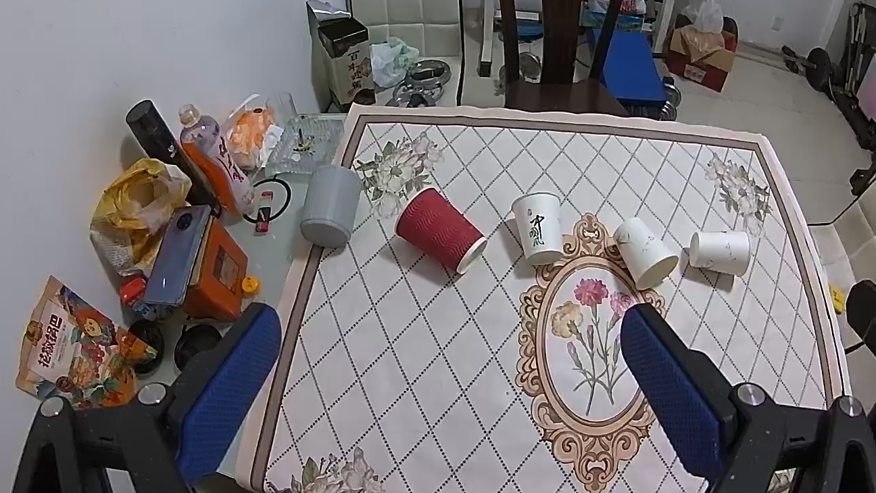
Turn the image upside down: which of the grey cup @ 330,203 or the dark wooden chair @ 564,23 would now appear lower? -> the dark wooden chair
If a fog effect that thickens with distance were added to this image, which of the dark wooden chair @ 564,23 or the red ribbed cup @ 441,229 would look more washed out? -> the dark wooden chair
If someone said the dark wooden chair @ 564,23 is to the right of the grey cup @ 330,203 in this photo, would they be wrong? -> no
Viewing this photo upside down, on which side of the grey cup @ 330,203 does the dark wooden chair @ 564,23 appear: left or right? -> left
